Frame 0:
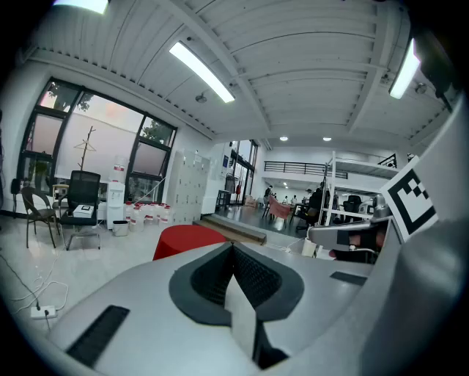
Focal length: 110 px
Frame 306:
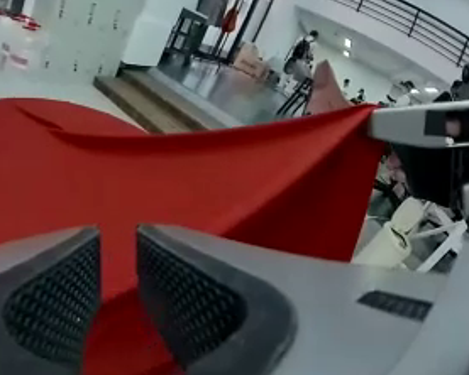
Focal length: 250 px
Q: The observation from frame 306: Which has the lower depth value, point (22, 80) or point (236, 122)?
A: Point (22, 80) is closer to the camera.
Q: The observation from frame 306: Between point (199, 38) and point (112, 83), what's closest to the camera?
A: Point (112, 83) sits closer.
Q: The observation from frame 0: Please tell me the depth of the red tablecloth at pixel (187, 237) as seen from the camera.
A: Roughly 75cm from the viewpoint.
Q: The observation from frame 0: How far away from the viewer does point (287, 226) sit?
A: Roughly 283cm.
